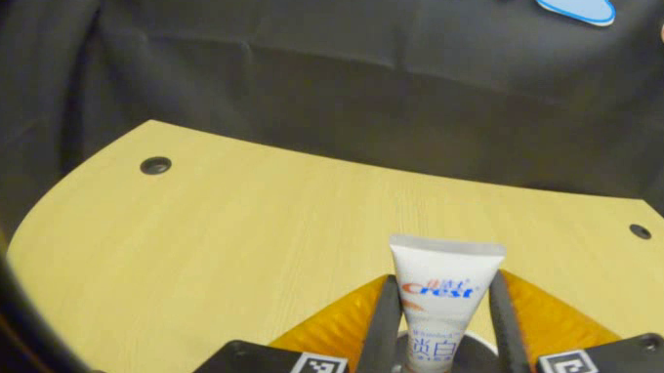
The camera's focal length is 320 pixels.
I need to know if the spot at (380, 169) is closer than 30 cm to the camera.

No

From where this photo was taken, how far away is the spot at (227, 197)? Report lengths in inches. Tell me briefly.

The spot at (227, 197) appears at a camera distance of 17.8 in.

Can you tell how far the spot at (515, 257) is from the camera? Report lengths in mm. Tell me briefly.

The spot at (515, 257) sits 371 mm from the camera.

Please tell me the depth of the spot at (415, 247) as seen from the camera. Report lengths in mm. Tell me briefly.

The spot at (415, 247) appears at a camera distance of 108 mm.

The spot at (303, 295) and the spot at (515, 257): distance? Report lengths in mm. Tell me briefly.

Straight-line distance, the spot at (303, 295) to the spot at (515, 257): 286 mm.

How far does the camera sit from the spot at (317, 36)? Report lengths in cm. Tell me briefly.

The spot at (317, 36) has a depth from the camera of 49.6 cm.

